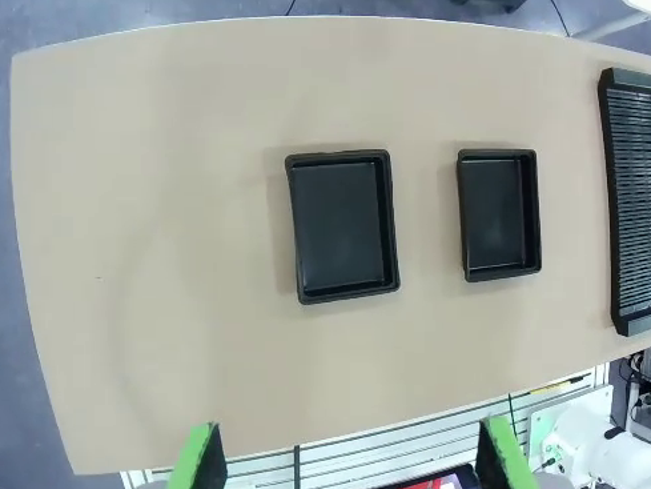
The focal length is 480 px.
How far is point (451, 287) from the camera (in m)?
0.701
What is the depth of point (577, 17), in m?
1.718
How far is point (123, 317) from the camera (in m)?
0.577
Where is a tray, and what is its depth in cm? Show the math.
Position in the image: (342, 211)
Endpoints: (336, 153), (350, 298)
Size in the image = sqrt((350 - 336)^2 + (298 - 153)^2) = 146 px
True size ≈ 18.8 cm
Depth = focal length * true size / size in the image = 480 * 18.8 / 146 = 61.8 cm
